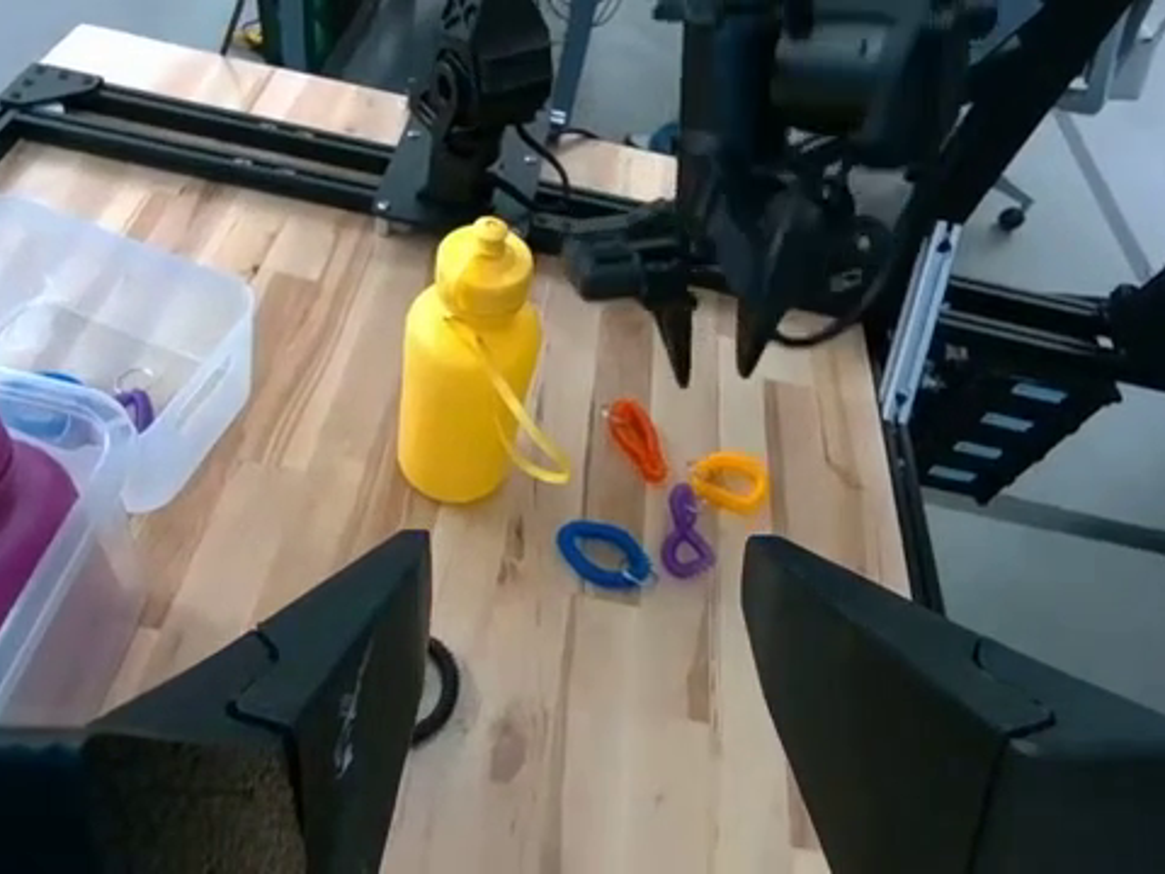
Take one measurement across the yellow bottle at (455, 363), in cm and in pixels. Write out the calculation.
Actual span ≈ 7.5 cm
Opposite edges: (403, 372), (540, 349)
Span in the image = sqrt((540 - 403)^2 + (372 - 349)^2) = 139 px
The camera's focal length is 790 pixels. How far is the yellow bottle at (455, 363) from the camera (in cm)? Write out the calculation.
Depth = focal length * actual span / span in the image = 790 * 7.5 / 139 = 42.6 cm
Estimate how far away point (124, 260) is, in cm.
51.2
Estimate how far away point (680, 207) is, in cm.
42.0
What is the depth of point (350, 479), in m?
0.502
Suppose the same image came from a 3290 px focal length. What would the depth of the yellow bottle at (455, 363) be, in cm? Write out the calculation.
Depth = focal length * actual span / span in the image = 3290 * 7.5 / 139 = 177.5 cm
